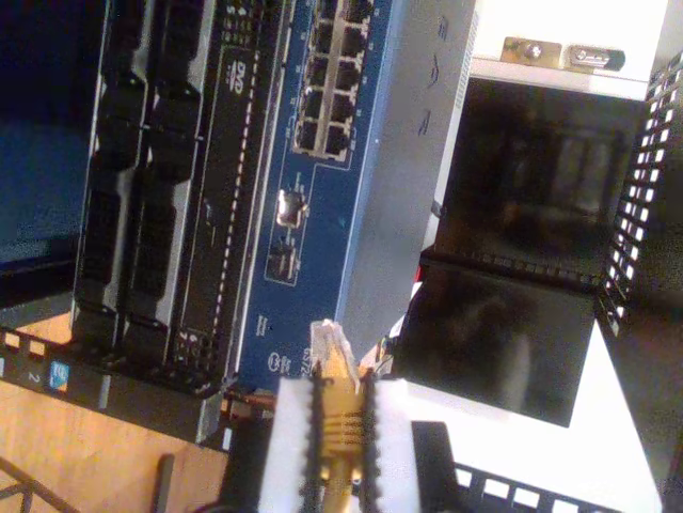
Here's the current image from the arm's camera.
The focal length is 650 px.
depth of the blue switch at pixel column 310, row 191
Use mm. I'd say 302mm.
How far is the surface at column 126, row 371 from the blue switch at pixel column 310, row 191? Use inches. approx 4.9in
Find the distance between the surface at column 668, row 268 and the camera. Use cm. Its depth is about 37.5cm.
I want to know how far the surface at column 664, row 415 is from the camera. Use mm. Maybe 307mm.
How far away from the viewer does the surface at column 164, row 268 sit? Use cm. That's 31.2cm.
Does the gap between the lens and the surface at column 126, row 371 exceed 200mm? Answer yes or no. Yes.
